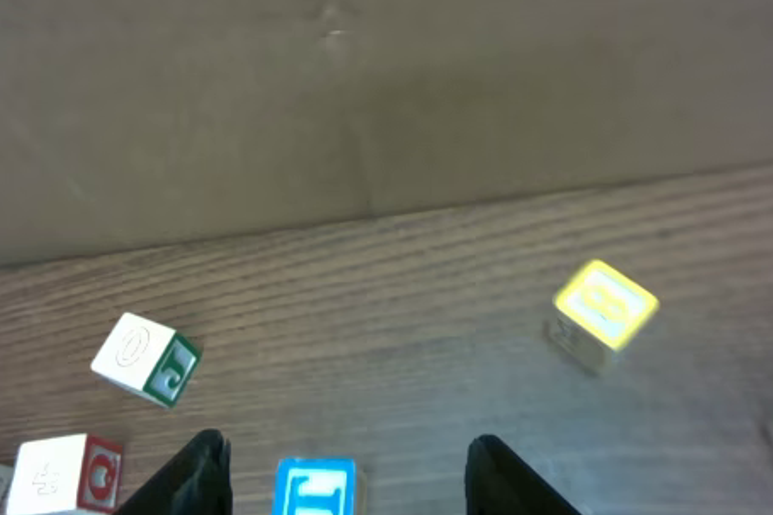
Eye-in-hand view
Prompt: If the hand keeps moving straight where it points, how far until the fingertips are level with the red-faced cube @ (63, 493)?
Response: 8.4cm

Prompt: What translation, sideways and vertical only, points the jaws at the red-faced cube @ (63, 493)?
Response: 11.7cm to the left, 10.1cm down

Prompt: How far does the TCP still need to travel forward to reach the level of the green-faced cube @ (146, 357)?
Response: 12.8cm

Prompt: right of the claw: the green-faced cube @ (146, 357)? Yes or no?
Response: no

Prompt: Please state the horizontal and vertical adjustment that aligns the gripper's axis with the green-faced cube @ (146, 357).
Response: 9.5cm to the left, 6.8cm down

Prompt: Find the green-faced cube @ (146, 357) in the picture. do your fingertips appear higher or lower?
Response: lower

